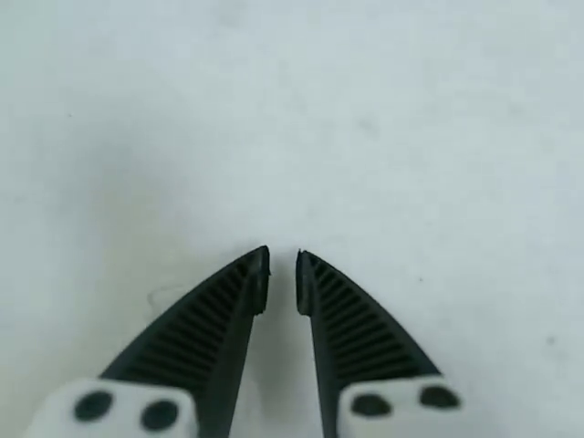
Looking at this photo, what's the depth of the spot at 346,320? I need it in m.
0.102 m

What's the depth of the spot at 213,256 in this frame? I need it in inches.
6.3 in

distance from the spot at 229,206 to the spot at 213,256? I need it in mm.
21 mm

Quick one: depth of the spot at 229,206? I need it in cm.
16.0 cm

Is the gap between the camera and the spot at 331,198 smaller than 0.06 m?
no

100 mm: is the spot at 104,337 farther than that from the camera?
yes

